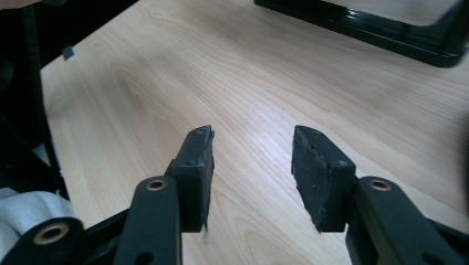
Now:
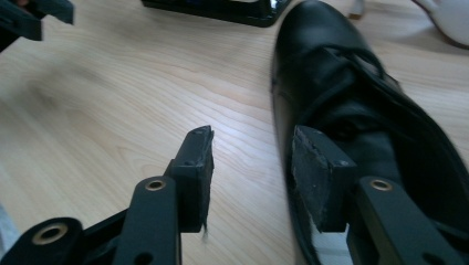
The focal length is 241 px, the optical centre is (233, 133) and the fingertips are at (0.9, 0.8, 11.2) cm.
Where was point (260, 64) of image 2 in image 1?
[435, 126]
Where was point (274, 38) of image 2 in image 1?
[460, 87]
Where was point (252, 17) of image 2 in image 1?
[420, 48]
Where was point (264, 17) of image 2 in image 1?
[445, 53]
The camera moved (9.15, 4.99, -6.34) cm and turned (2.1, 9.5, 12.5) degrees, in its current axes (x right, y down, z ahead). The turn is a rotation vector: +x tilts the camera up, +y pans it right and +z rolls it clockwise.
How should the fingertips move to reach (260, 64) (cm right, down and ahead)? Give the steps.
Same point in image 1: (435, 126)
Lens distortion: small
Corrected for the turn = (435, 126) rotated by (-2.1, -9.5, -12.5) degrees = (370, 100)
Shift in x = 370 − 260 = 110 px
Pixels from centre = 370 − 233 = 137 px
Depth = (focal length × move right − pixels from centre × move ahead) / shift = (241 × 9.15 − 137 × (-6.34)) / 110 = (2205.15 − (-868.58)) / 110 = 3073.73 / 110 = 27.9 cm
Right of the camera = (x − centre x) × depth / focal length = (260 − 233) × 27.9 / 241 = 3.1 cm
Down from the camera = (y − centre y) × depth / focal length = (64 − 133) × 27.9 / 241 = -8.0 cm
From the fingertips = (right, down, depth) − fingertips = (3.1, -8.0, 27.9) − (0.9, 0.8, 11.2) = (2.2, -8.8, 16.7) cm
Between the fingers? no
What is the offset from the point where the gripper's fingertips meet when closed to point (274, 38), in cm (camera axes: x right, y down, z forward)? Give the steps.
Same point in image 1: (460, 87)
Lens distortion: small
Corrected for the turn = (460, 87) rotated by (-2.1, -9.5, -12.5) degrees = (381, 63)
Shift in x = 381 − 274 = 107 px
Pixels from centre = 381 − 233 = 148 px
Depth = (focal length × move right − pixels from centre × move ahead) / shift = (241 × 9.15 − 148 × (-6.34)) / 107 = (2205.15 − (-938.32)) / 107 = 3143.47 / 107 = 29.4 cm
Right of the camera = (x − centre x) × depth / focal length = (274 − 233) × 29.4 / 241 = 5.0 cm
Down from the camera = (y − centre y) × depth / focal length = (38 − 133) × 29.4 / 241 = -11.6 cm
From the fingertips = (right, down, depth) − fingertips = (5.0, -11.6, 29.4) − (0.9, 0.8, 11.2) = (4.1, -12.4, 18.2) cm
Between the fingers? no
